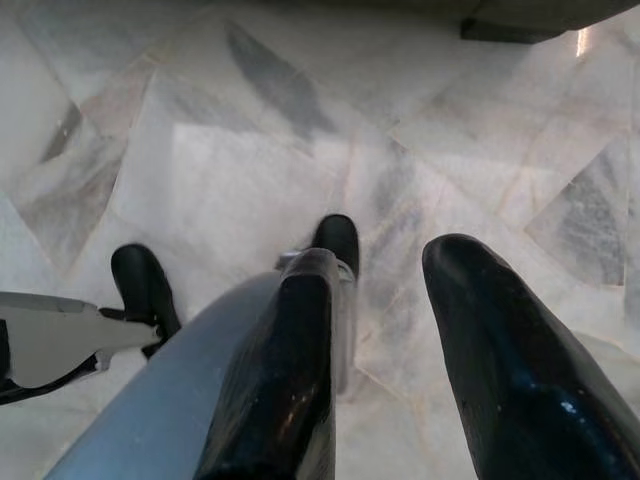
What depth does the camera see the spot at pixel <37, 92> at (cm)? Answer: 60.1 cm
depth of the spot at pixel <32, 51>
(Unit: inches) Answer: 23.5 in
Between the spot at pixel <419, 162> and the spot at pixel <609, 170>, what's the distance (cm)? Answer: 30.1 cm
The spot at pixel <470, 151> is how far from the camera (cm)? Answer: 61.7 cm
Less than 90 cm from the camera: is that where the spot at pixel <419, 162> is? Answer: Yes
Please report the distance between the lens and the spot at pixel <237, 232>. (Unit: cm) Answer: 62.3 cm
